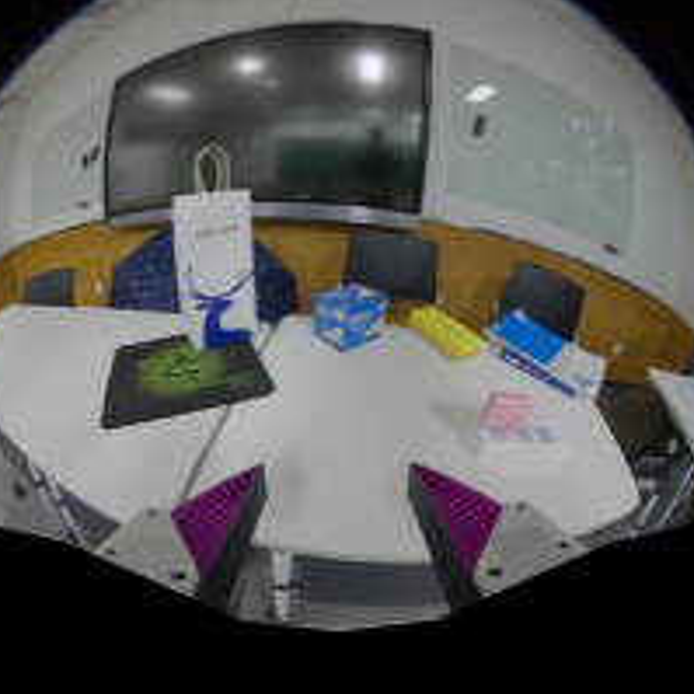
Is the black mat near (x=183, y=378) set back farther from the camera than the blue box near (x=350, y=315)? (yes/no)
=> no
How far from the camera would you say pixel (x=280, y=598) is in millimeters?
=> around 531 mm
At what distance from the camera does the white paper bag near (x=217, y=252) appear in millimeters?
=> around 469 mm
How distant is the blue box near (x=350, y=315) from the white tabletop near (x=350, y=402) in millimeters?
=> around 164 mm
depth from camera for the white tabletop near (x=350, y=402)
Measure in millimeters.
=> around 459 mm
